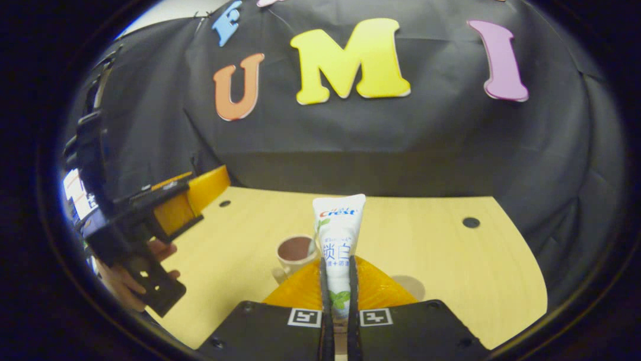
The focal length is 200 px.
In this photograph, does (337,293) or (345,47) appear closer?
(337,293)

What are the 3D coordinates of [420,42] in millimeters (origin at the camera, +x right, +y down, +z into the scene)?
(265, -441, 339)

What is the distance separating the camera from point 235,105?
25.49 inches

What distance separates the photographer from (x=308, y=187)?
0.658m

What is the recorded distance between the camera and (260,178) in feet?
2.343

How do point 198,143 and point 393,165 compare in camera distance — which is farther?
point 198,143

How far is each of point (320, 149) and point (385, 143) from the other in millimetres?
197

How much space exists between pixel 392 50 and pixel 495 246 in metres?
0.631

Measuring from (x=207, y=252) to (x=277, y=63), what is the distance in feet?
2.382

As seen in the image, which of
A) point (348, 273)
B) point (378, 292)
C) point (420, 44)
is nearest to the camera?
point (378, 292)

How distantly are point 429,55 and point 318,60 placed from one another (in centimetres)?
33.4

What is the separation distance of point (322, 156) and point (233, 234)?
399mm

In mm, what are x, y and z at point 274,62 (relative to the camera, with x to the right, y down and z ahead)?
(-172, -457, 525)

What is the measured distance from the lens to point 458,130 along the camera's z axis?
1.312ft

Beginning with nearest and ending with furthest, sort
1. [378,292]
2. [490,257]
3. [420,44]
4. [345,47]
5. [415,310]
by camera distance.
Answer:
1. [415,310]
2. [378,292]
3. [490,257]
4. [420,44]
5. [345,47]

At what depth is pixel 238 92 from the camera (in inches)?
24.48

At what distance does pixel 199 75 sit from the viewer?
0.680 m

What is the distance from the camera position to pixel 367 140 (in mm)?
522

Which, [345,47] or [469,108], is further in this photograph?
[345,47]

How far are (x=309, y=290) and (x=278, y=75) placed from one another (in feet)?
2.182

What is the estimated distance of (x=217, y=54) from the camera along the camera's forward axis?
1.999 feet

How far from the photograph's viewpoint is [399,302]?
73 millimetres

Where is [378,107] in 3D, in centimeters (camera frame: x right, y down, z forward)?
(15.8, -23.3, 47.9)
